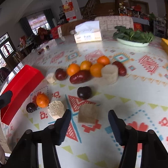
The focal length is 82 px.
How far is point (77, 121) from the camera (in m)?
0.14
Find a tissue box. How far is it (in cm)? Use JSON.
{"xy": [88, 35], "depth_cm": 33.1}
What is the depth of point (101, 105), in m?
0.15
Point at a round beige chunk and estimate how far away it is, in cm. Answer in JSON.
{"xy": [56, 109], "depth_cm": 13.5}
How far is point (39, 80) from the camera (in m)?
0.24
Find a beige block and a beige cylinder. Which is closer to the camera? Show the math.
Beige block: at (88, 115), depth: about 11.8 cm
Beige cylinder: at (110, 73), depth: about 15.0 cm
Comparison: 11.8 < 15.0
Closer to the camera: beige block
